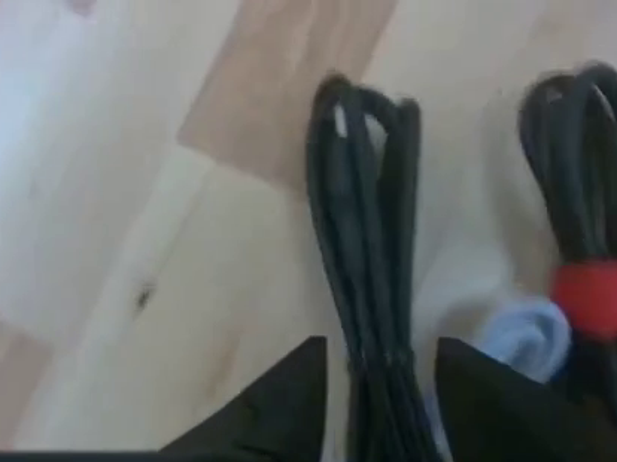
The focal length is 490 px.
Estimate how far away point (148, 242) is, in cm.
15.2
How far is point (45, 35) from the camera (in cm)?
15.6
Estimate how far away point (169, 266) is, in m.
0.152
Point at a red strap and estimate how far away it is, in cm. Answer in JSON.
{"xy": [604, 291], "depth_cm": 12.8}
